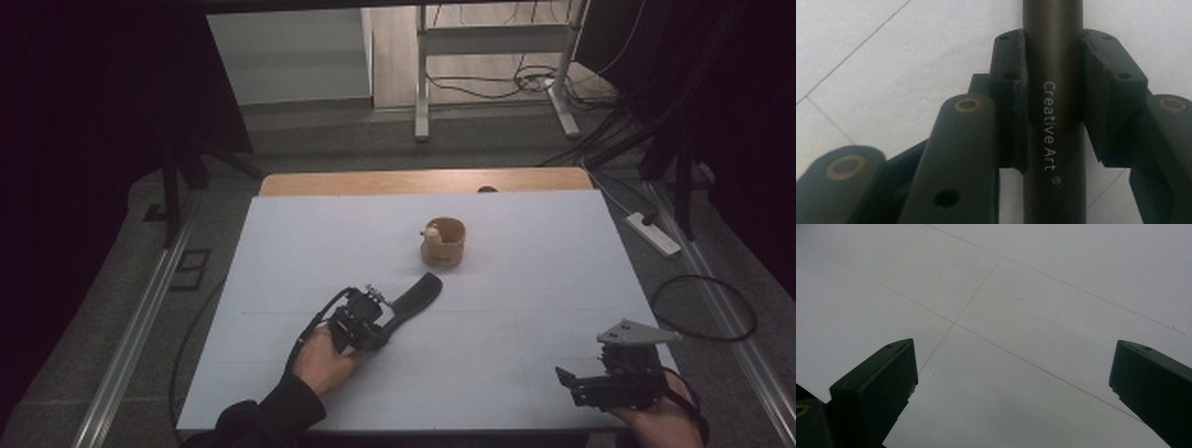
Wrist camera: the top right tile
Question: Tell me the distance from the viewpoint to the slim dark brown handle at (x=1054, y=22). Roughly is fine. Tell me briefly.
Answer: Along the camera's viewing axis, the slim dark brown handle at (x=1054, y=22) is 0.09 metres out.

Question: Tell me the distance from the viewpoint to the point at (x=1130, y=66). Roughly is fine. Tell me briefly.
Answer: Along the camera's viewing axis, the point at (x=1130, y=66) is 0.08 metres out.

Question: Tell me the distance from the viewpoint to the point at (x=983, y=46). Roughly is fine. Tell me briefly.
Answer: Along the camera's viewing axis, the point at (x=983, y=46) is 0.11 metres out.

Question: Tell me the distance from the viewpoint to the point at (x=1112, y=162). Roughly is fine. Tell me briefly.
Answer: Along the camera's viewing axis, the point at (x=1112, y=162) is 0.09 metres out.

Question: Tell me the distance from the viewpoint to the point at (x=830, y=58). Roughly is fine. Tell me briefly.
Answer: Along the camera's viewing axis, the point at (x=830, y=58) is 0.11 metres out.

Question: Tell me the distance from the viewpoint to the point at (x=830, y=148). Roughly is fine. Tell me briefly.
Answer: Along the camera's viewing axis, the point at (x=830, y=148) is 0.11 metres out.

